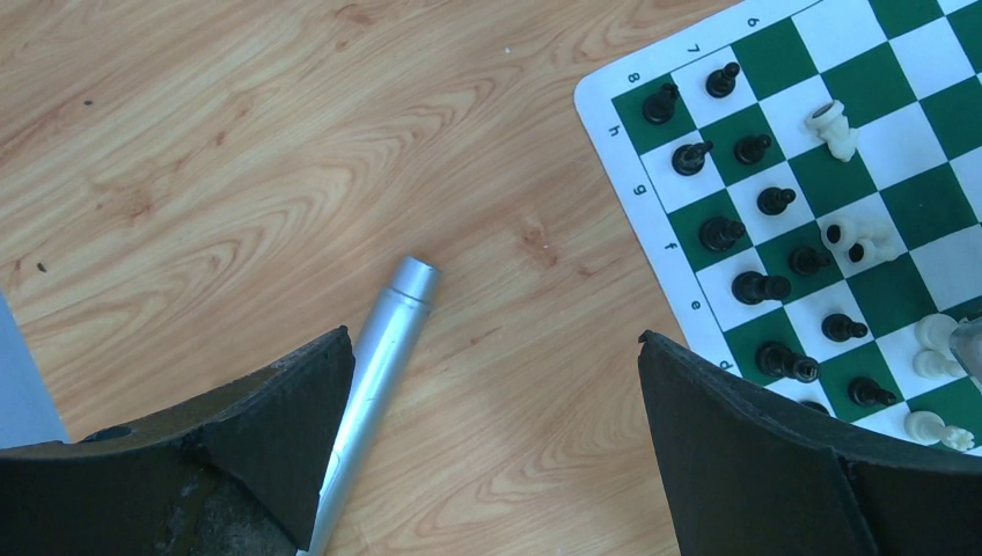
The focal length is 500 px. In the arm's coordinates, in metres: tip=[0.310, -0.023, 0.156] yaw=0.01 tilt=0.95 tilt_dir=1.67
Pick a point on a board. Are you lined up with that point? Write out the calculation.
Board: at (881, 55)
Spot straight below the gripper: (526, 326)
Error right in the image ≈ 0.199 m
Error up in the image ≈ 0.154 m
Image right, in the arm's axes = (cos(yaw), sin(yaw)) = (cos(0.01), sin(0.01)) = (1.000, 0.010)
Image up, in the arm's axes = (-sin(yaw), cos(yaw)) = (-0.010, 1.000)
Move = error right × image right + error up × image up = 0.199 × (1.000, 0.010) + 0.154 × (-0.010, 1.000) = (0.197, 0.156) m
Goal = tip + move = (0.310, -0.023) + (0.197, 0.156) = (0.507, 0.133) m
Length of the move = √(0.197² + 0.156²) = 0.251 m
Lined up (within 0.02 m)? 0.251 ≥ 0.02, so no
